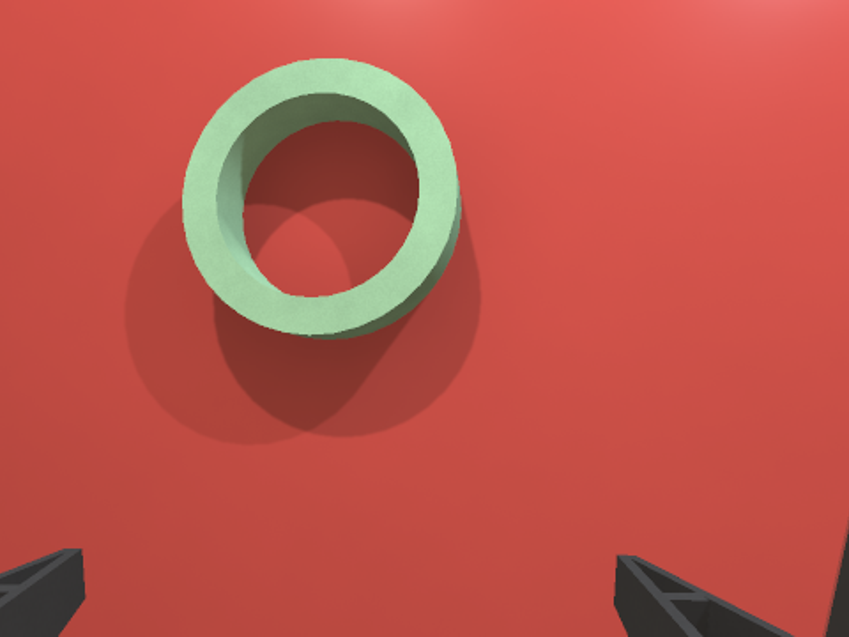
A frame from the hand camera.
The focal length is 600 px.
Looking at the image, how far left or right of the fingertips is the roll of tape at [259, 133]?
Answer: Left by 0.047 m.
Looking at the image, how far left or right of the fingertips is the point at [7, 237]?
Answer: Left by 0.163 m.
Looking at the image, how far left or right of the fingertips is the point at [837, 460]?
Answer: Right by 0.157 m.
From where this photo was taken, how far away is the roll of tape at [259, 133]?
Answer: Around 0.234 m.
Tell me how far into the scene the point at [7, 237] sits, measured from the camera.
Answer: Around 0.263 m.
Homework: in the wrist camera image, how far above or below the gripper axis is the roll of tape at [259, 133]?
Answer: Up by 0.101 m.
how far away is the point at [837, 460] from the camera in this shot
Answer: Around 0.205 m.
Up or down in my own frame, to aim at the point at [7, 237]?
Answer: Up.
